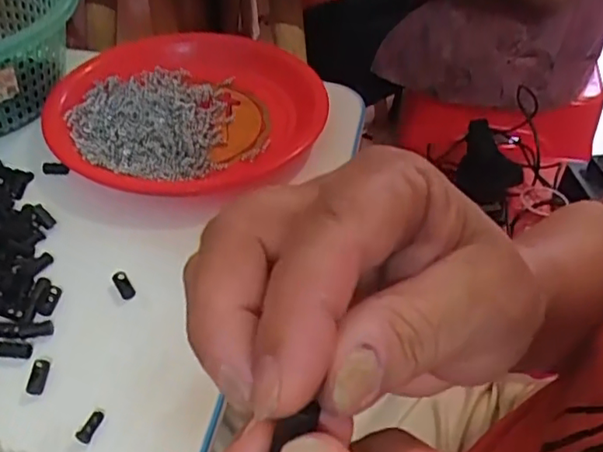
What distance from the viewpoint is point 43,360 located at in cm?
33.3

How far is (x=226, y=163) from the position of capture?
0.47 metres

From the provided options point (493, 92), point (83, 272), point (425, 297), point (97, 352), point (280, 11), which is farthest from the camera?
point (493, 92)

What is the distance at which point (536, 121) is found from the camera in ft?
3.16

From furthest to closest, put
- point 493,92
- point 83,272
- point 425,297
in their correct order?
point 493,92 → point 83,272 → point 425,297

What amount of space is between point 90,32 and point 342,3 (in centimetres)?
34.8

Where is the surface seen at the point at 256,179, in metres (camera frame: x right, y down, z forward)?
(-0.034, -0.035, 0.444)

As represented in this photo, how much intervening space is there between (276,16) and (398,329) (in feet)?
2.11

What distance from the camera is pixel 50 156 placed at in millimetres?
460

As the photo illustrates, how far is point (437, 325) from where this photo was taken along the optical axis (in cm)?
14.0

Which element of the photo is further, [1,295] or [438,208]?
[1,295]

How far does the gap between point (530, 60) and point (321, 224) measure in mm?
959

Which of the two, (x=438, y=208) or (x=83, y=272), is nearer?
(x=438, y=208)

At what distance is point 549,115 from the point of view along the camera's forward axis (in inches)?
37.38

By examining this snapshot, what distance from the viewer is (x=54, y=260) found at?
394 millimetres

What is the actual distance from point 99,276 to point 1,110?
0.19 meters

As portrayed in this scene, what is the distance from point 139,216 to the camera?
1.363ft

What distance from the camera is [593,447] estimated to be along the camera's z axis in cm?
24.4

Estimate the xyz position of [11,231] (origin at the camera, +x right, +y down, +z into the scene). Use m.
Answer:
(-0.200, 0.004, 0.404)

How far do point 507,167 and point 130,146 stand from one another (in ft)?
1.75

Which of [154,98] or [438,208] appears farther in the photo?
[154,98]

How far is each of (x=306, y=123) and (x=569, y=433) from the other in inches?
11.94

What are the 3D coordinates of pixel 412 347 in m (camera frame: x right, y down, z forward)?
(0.026, 0.028, 0.137)
